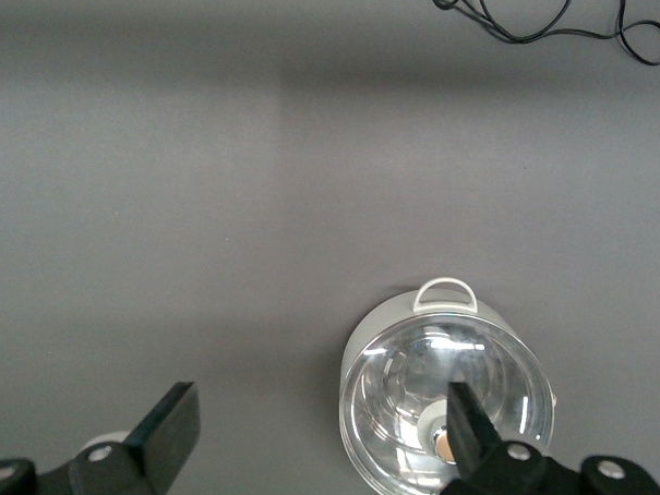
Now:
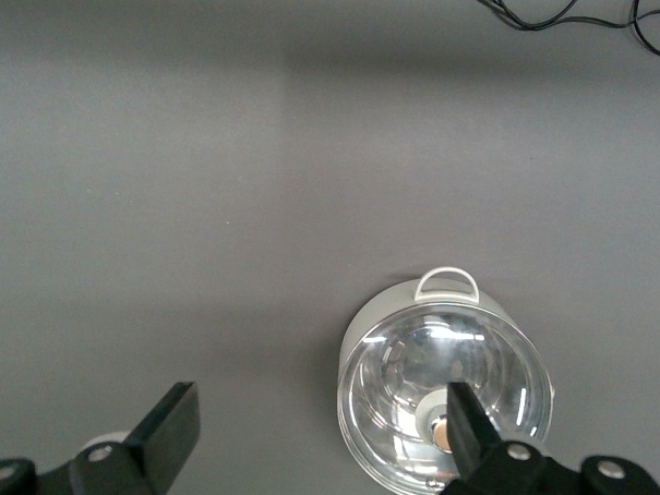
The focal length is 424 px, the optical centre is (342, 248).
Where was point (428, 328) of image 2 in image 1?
[428, 339]
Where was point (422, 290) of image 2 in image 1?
[421, 301]
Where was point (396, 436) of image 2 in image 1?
[399, 448]
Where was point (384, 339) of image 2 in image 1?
[384, 351]
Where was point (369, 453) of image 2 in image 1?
[372, 465]
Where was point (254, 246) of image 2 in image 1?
[253, 262]
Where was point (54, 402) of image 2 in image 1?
[56, 423]
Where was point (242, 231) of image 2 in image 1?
[241, 247]
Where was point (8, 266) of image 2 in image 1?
[9, 287]
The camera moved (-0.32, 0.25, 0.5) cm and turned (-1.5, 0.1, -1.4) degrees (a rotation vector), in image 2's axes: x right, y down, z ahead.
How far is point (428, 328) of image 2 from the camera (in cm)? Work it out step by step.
In image 1: (428, 339)
Lens distortion: small
Corrected for the turn = (428, 339) rotated by (1.5, -0.1, 1.4) degrees = (425, 329)
Shift in x = 425 - 428 = -3 px, too small to triangulate
Depth ≈ 57.7 cm
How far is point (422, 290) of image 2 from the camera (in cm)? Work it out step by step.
In image 1: (421, 301)
Lens distortion: small
Corrected for the turn = (421, 301) rotated by (1.5, -0.1, 1.4) degrees = (419, 292)
Shift in x = 419 - 422 = -3 px, too small to triangulate
Depth ≈ 48.9 cm
